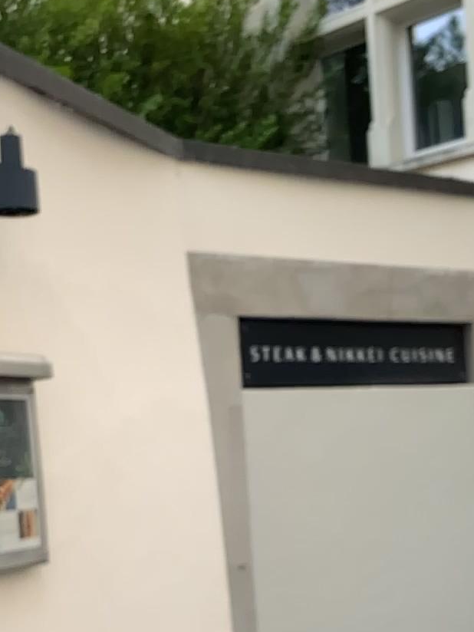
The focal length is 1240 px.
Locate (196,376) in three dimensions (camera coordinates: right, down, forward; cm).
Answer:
(-15, 23, 469)

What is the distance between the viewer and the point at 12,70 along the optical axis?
380cm

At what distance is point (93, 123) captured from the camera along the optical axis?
4.21 metres

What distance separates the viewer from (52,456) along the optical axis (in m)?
3.65

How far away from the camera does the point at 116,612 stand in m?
3.85

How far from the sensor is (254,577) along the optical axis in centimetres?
484

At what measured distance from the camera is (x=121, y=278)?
14.0ft

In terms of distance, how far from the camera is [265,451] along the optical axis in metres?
4.97

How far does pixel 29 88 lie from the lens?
387cm

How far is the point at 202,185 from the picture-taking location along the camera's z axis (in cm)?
480
